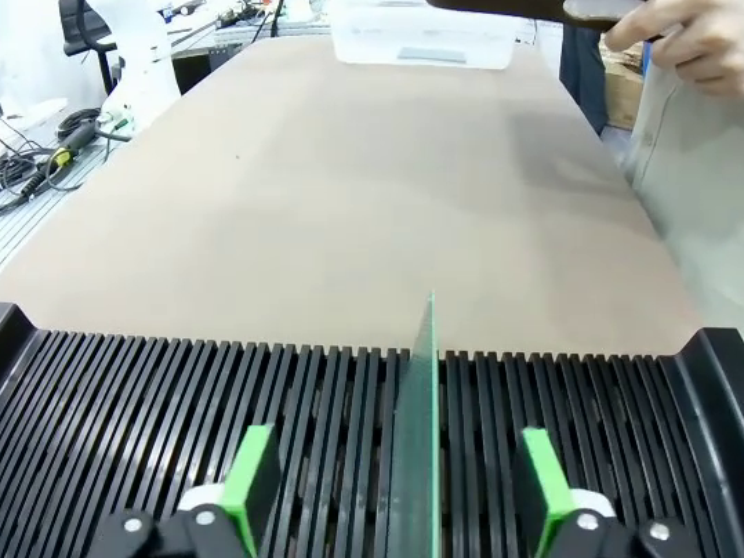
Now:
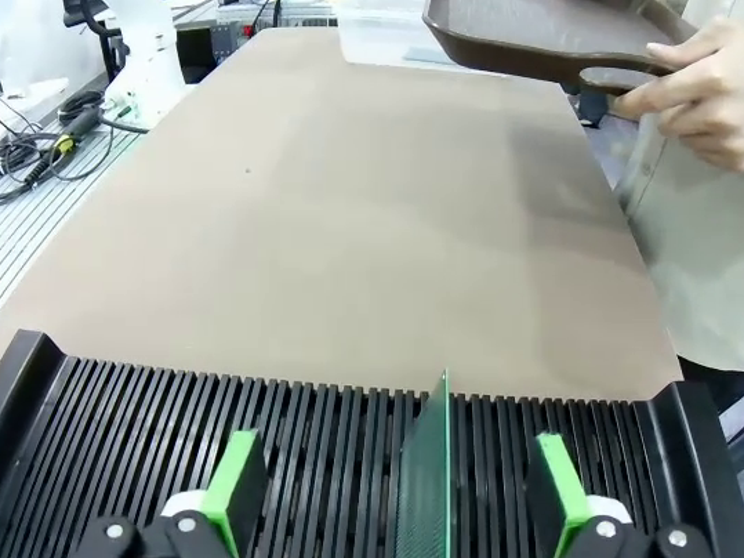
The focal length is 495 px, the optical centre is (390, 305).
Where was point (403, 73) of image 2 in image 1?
[397, 70]
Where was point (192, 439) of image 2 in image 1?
[159, 408]
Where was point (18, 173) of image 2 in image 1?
[16, 187]
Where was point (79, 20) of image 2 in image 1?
[80, 48]
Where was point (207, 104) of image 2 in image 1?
[200, 103]
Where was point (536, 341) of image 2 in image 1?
[545, 303]
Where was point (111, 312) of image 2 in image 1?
[89, 293]
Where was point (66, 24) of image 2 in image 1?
[67, 53]
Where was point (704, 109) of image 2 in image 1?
[697, 27]
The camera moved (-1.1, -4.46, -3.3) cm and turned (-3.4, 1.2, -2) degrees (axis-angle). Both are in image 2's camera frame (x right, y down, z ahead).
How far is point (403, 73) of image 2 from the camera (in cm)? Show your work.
Same point in image 1: (397, 70)
Lens distortion: too large to triangulate
Depth by eye ≈ 74.1 cm
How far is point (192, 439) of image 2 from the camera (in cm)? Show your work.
Same point in image 1: (159, 408)
Lens distortion: too large to triangulate
Depth by eye ≈ 27.0 cm
